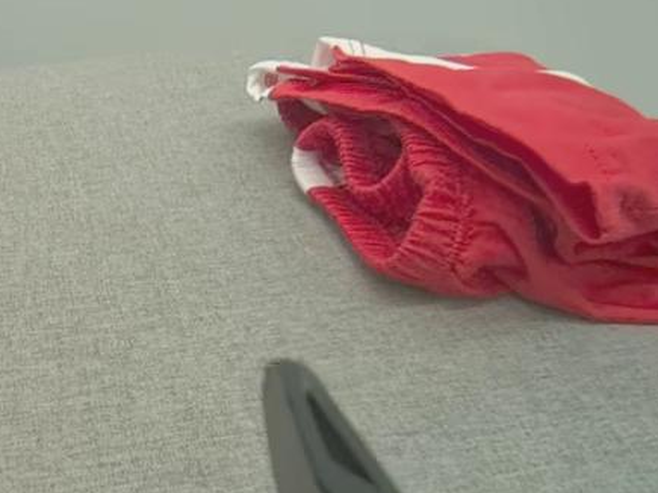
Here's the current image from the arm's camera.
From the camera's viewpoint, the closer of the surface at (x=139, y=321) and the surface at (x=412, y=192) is the surface at (x=139, y=321).
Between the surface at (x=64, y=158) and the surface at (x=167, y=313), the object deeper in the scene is the surface at (x=64, y=158).
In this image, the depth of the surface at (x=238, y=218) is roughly 279 mm.
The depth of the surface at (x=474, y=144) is 254 mm.
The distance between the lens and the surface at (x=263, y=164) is 314 mm.
